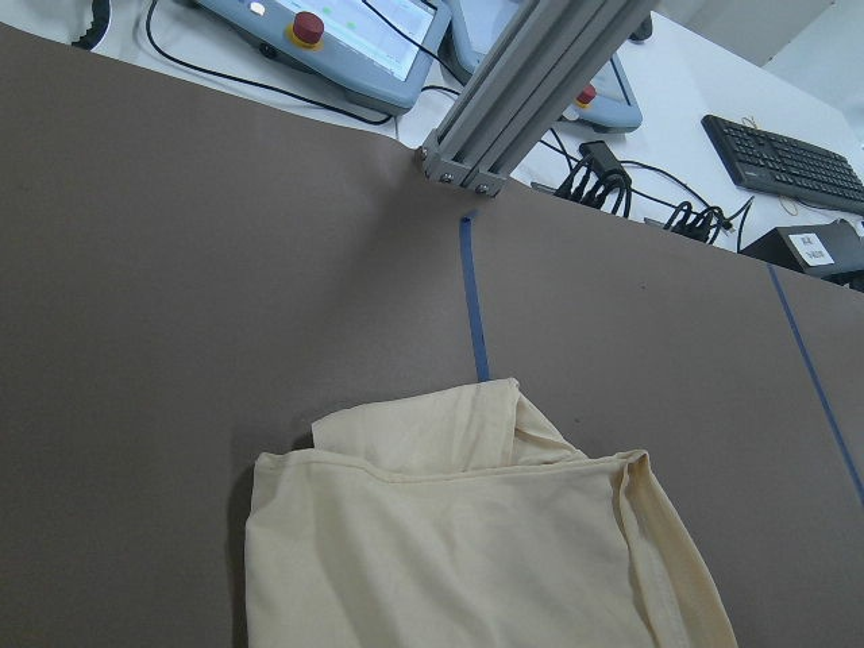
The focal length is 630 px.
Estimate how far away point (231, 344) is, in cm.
34.5
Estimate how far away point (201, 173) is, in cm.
39.0
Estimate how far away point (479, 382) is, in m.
0.415
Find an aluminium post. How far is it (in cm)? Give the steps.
Pixel: (527, 83)
Endpoints: (493, 47), (566, 108)
Span in pixels = sqrt((566 - 493)^2 + (108 - 47)^2) = 95 px
Real span ≈ 6.5 cm
Depth = focal length * real span / span in pixels = 630 * 6.5 / 95 = 43.1 cm
